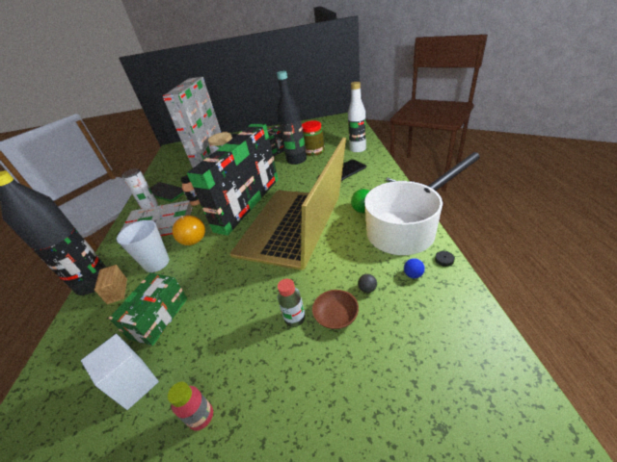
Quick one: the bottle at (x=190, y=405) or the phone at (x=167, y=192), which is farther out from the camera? the phone
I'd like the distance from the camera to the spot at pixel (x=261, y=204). 95.2 cm
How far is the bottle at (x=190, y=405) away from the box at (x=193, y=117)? 86.9 cm
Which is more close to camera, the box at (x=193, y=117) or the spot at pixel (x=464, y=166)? the spot at pixel (x=464, y=166)
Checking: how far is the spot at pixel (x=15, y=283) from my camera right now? 196.8 cm
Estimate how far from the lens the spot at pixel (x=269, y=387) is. 52.2 cm
